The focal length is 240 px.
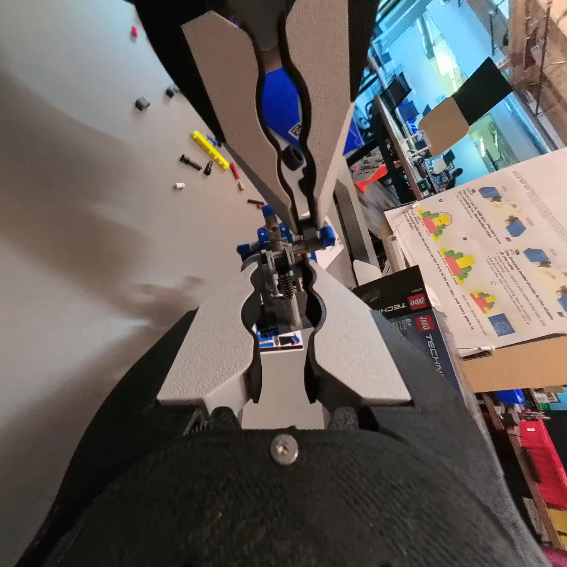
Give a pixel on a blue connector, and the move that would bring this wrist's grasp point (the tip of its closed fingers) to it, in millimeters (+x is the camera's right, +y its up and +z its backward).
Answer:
(327,236), offset (25, 13, 16)

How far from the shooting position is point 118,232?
0.650 feet

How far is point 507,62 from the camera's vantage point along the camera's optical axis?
482.6 cm

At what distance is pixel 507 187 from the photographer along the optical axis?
1.387 feet

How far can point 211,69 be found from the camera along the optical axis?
0.098 meters

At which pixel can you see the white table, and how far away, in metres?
(92,245), 0.181 metres

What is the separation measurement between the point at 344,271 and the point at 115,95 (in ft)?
1.381

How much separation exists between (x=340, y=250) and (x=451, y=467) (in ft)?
1.533

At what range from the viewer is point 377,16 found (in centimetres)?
316.1

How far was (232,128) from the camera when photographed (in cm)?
11.0

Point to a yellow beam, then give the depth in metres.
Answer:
(210,150), 0.305 metres

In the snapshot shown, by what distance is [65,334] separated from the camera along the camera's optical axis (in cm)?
15.4

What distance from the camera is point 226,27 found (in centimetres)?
9.2

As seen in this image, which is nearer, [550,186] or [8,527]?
[8,527]

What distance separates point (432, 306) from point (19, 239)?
0.402 meters

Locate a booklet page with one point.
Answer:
[280, 340]

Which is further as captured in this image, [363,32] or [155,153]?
[155,153]

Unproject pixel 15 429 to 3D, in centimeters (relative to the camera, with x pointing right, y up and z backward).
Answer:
(-14.3, -7.8, -12.7)

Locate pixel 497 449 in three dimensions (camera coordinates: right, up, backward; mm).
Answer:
(1186, -919, -1316)

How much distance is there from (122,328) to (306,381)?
7.72 inches

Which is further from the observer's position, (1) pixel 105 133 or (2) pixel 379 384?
(1) pixel 105 133
